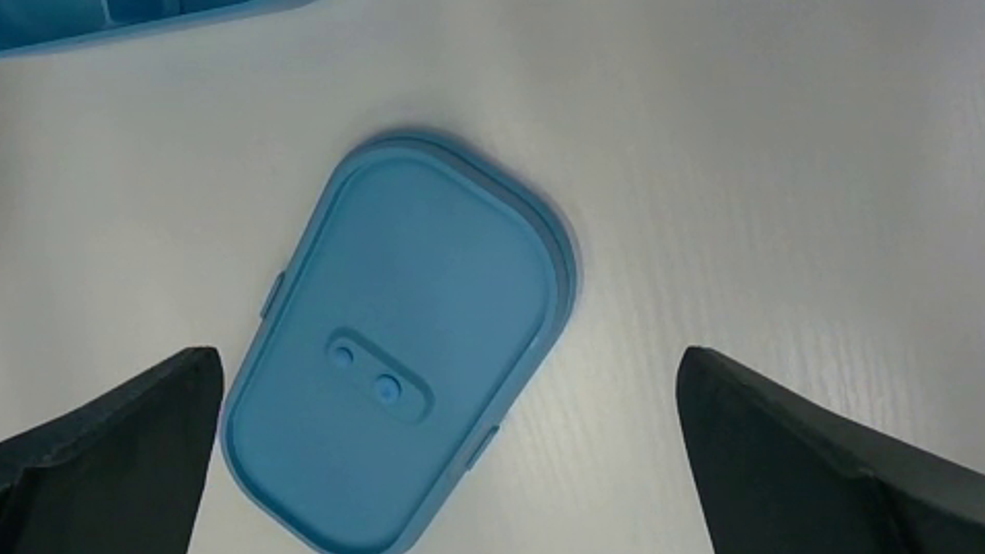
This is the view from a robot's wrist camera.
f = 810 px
width of the lid in scene = 10.1 cm
